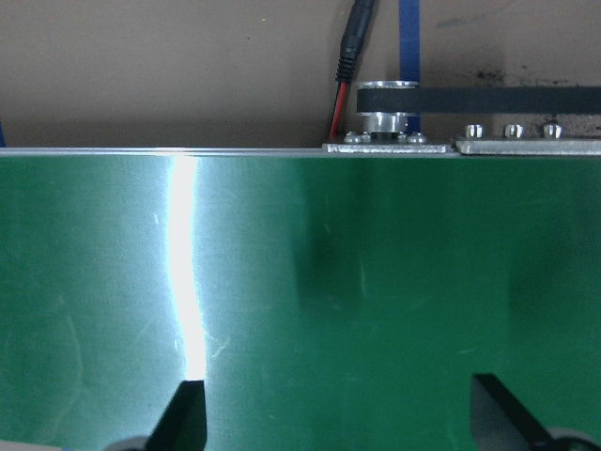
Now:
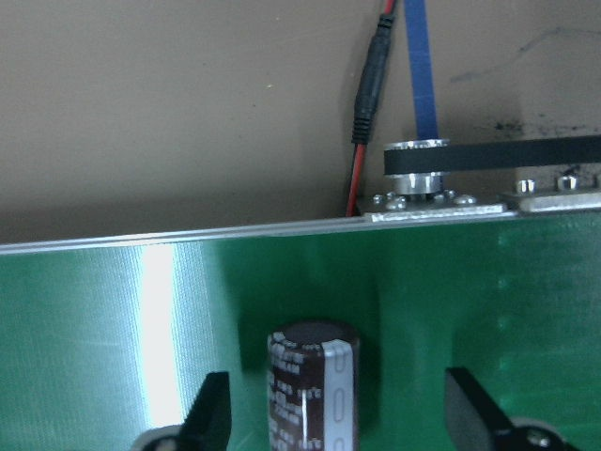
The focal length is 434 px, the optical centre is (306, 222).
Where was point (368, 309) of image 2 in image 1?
[319, 229]
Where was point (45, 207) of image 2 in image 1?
[60, 120]
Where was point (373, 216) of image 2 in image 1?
[328, 147]
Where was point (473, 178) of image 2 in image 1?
[449, 124]
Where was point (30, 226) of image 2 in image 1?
[48, 137]
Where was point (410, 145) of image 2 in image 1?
[380, 84]
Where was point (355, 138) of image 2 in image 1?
[339, 76]
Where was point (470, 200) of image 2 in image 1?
[420, 140]
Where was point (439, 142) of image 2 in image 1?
[407, 84]
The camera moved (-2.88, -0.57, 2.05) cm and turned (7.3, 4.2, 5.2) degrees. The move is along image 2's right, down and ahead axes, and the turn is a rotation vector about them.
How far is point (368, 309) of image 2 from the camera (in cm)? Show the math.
In image 1: (319, 229)
Lens distortion: small
With the camera's turn undone = (319, 229) rotated by (-7.3, -4.2, -5.2) degrees = (290, 285)
Shift in x = 290 - 368 = -78 px
Pixels from centre = 290 - 306 = -16 px
Depth = (focal length · move right - pixels from centre · move ahead) / shift = (434 · (-2.88) - (-16) · 2.05) / (-78) = (-1249.92 - (-32.8)) / (-78) = -1217.12 / (-78) = 15.6 cm
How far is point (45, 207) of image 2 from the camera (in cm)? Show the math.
In image 1: (60, 120)
Lens distortion: small
With the camera's turn undone = (60, 120) rotated by (-7.3, -4.2, -5.2) degrees = (15, 198)
Shift in x = 15 - 45 = -30 px
Pixels from centre = 15 - 306 = -291 px
Depth = (focal length · move right - pixels from centre · move ahead) / shift = (434 · (-2.88) - (-291) · 2.05) / (-30) = (-1249.92 - (-596.55)) / (-30) = -653.37 / (-30) = 21.8 cm
